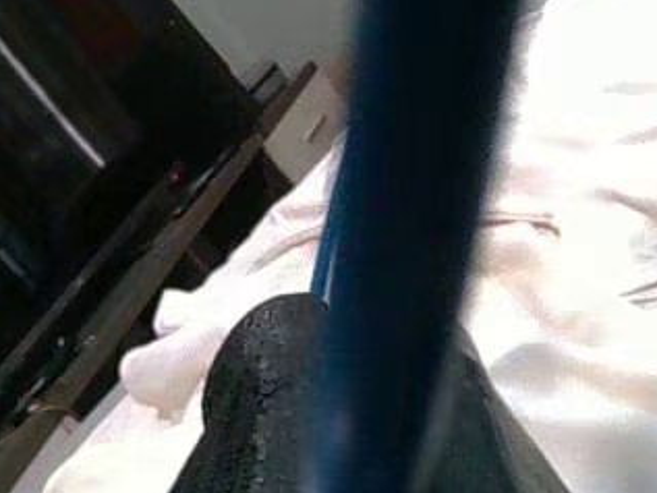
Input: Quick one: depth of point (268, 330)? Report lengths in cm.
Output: 8 cm
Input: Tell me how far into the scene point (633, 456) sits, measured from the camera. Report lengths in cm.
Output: 21 cm
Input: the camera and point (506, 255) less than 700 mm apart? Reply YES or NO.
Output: YES
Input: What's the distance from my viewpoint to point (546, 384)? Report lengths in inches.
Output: 10 in
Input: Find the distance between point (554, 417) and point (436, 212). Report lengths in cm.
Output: 19 cm
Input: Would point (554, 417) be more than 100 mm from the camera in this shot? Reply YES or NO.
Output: YES
